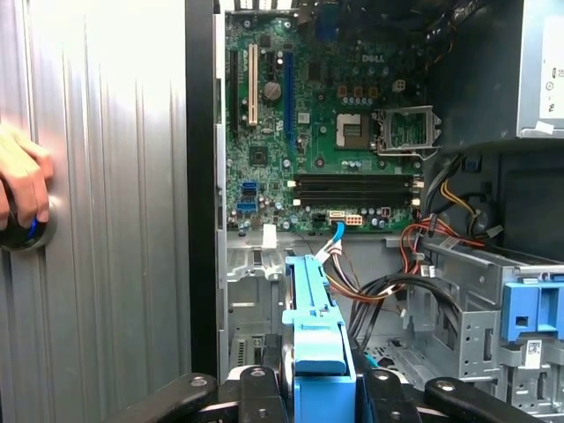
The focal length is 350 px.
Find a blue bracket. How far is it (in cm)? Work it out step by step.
Pixel: (533, 306)
Edge pixels: (532, 284), (532, 331)
Size in pixels = 331 - 284 = 47 px
Real size ~ 3.9 cm
Distance from the camera = focal length * real size / size in pixels = 350 * 3.9 / 47 = 29.0 cm
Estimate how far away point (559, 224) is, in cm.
35.0
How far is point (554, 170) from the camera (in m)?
0.355
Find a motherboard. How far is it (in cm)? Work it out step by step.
Pixel: (331, 128)
Edge pixels: (331, 34), (332, 224)
Size in pixels = sqrt((332 - 331)**2 + (224 - 34)**2) = 190 px
Real size ~ 21.8 cm
Distance from the camera = focal length * real size / size in pixels = 350 * 21.8 / 190 = 40.2 cm
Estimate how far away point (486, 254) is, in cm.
37.3
